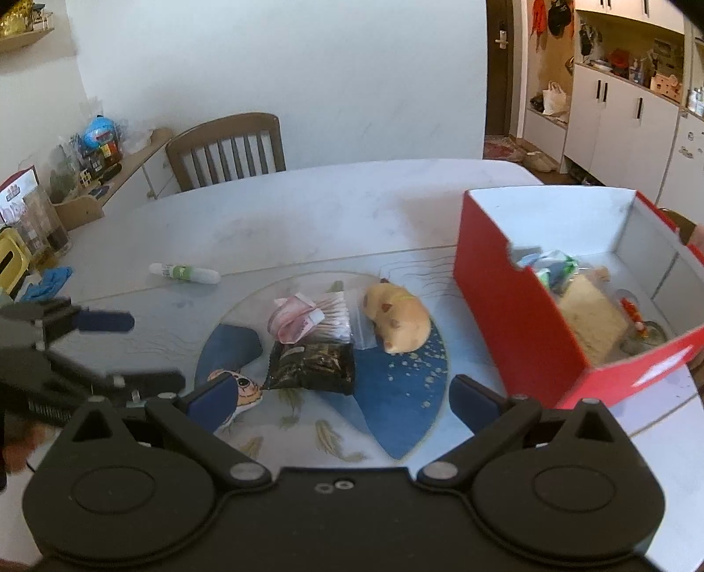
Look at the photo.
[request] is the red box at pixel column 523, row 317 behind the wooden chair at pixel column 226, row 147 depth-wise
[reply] Nope
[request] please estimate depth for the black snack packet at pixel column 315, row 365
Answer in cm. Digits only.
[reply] 24.8
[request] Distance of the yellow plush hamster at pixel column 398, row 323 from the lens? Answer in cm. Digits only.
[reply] 24.9
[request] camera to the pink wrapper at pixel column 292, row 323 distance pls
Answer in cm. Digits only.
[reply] 26.8
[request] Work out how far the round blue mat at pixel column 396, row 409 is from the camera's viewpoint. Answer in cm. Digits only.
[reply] 24.5
